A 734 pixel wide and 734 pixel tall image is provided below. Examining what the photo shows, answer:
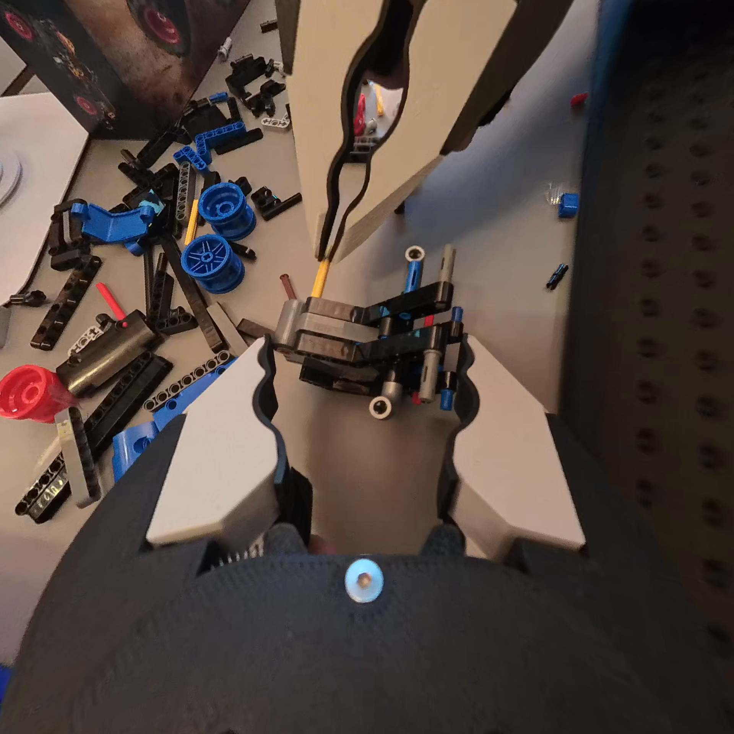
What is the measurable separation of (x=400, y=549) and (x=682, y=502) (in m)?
0.116

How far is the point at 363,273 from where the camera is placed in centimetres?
19.3

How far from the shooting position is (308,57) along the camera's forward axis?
0.103m

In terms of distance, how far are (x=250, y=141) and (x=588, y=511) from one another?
30.1 centimetres

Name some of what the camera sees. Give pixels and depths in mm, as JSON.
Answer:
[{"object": "yellow axle", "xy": [320, 279], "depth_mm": 145}, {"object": "red hub", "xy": [28, 393], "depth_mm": 174}, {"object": "dark perforated mat", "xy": [655, 357], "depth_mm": 140}, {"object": "brown axle", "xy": [287, 286], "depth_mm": 190}, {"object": "dark set box", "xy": [99, 59], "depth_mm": 201}]

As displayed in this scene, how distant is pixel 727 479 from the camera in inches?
4.82

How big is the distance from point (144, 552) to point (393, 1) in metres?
0.162

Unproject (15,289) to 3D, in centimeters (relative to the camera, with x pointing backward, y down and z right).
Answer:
(-21.2, -5.3, -24.2)

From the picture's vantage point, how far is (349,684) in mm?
39

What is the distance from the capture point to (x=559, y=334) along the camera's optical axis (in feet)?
0.552

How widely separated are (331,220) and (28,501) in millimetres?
211

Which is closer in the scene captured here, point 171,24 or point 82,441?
point 82,441

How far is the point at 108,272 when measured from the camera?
0.701 ft

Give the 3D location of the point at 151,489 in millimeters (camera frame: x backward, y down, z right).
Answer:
(-67, 27, -47)

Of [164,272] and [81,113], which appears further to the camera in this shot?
[81,113]

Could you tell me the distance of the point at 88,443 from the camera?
0.168 meters

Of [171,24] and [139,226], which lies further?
[171,24]

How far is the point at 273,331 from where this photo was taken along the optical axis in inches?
7.04
